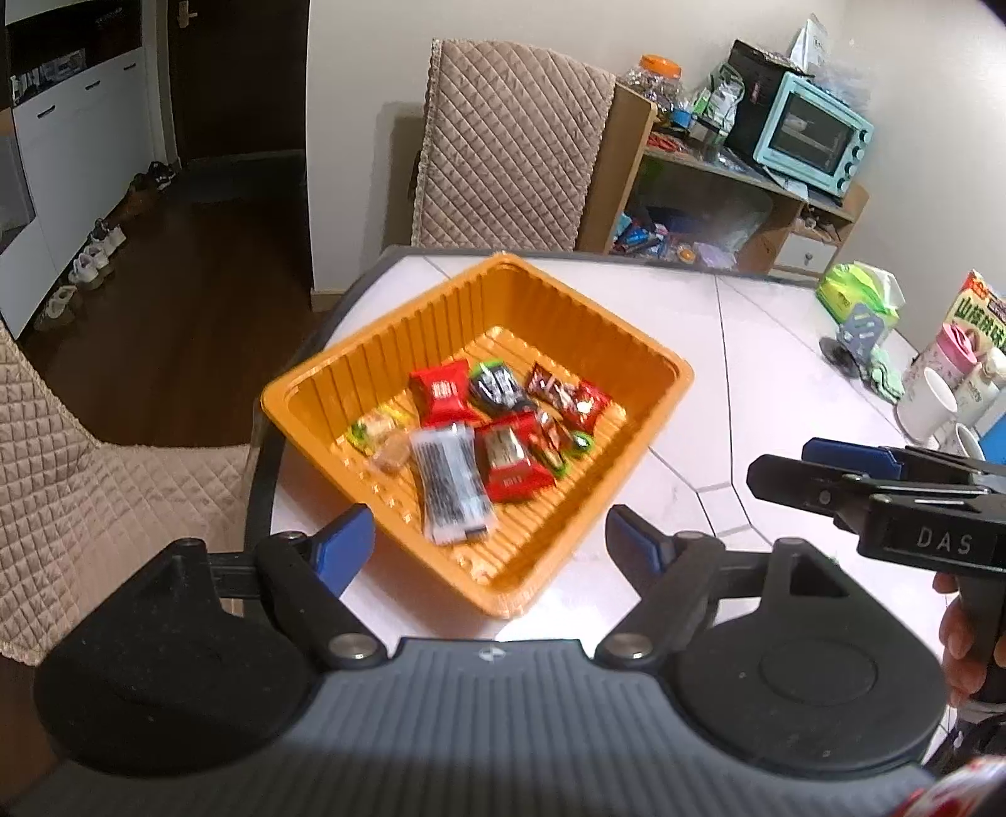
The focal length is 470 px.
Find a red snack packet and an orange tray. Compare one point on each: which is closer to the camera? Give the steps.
Red snack packet: at (438, 389), depth ≈ 36.2 cm
Orange tray: at (504, 310), depth ≈ 45.2 cm
Comparison: 36.2 < 45.2
Answer: red snack packet
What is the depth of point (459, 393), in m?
0.36
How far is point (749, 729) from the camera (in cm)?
3.8
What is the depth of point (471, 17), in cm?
89.6
